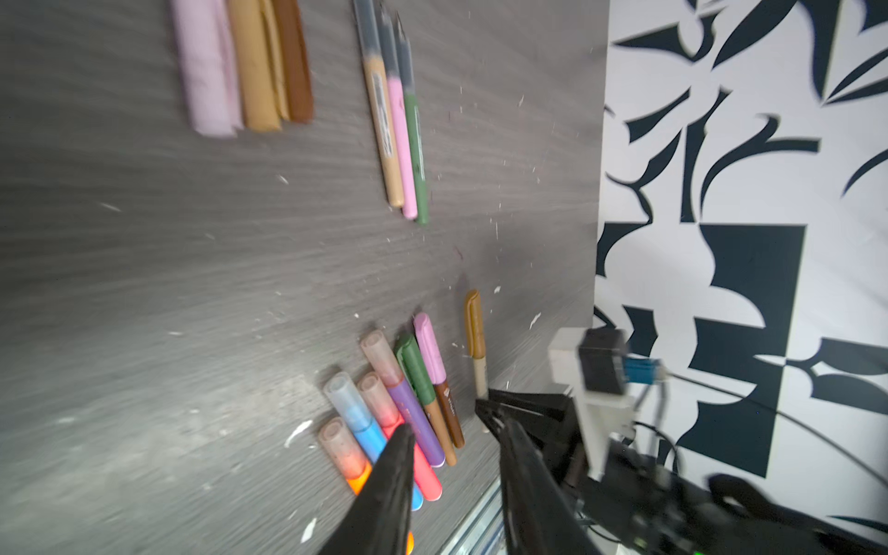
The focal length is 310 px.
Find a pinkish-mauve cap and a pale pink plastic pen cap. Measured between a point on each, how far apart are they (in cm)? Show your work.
Pinkish-mauve cap: at (427, 342), depth ~ 23.2 cm
Pale pink plastic pen cap: at (371, 386), depth ~ 19.7 cm
Difference in the image plane ~ 3.7 cm
Depth difference = 23.2 - 19.7 = 3.5 cm
Straight-line distance = sqrt(difference in the image plane**2 + depth difference**2) = sqrt(3.7**2 + 3.5**2) = 5.1 cm
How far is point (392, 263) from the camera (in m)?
0.22
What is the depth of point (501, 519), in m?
0.37
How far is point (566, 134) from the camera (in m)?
0.45
